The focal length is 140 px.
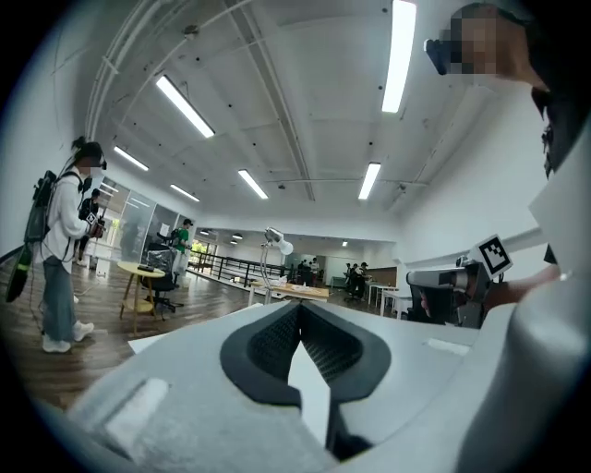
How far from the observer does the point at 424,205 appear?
252.9 cm

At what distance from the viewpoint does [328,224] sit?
436.4 cm

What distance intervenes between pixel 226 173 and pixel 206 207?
2.697 metres

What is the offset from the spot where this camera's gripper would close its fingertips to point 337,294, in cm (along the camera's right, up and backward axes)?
(168.2, -249.7, -522.0)

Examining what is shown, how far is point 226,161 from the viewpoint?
3548mm

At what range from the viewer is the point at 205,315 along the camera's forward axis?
77.03 inches

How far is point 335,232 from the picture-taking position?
167.10 inches

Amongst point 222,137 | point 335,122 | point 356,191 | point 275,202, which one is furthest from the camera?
point 275,202

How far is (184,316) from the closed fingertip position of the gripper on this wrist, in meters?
2.679

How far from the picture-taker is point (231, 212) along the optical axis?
5410 mm

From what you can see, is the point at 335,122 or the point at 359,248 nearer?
the point at 335,122

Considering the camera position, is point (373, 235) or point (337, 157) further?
point (373, 235)

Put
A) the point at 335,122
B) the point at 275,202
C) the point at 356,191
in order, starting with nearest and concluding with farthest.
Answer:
1. the point at 335,122
2. the point at 356,191
3. the point at 275,202

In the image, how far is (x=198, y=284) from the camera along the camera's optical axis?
12.333ft

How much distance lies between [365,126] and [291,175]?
2.371m

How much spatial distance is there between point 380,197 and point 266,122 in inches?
140.49

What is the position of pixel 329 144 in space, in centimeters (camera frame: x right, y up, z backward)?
(65.4, 176.0, -247.7)

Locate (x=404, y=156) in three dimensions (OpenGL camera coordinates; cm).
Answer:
(215.3, 150.9, -214.5)

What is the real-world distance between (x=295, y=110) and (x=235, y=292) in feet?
15.958

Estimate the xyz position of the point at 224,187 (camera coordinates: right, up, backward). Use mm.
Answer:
(-2786, 1770, -4934)

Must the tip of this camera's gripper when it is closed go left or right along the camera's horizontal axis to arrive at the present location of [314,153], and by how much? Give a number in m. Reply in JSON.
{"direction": "right", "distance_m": 0.383}

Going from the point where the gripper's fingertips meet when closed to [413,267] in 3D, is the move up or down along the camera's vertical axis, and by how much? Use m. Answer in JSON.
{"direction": "down", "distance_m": 0.870}

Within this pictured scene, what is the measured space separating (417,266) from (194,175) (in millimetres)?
7684

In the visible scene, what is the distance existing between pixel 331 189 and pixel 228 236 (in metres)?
4.425

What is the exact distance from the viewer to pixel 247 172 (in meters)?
2.701

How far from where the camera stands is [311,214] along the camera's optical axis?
4598 millimetres

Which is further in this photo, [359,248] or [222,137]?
[359,248]
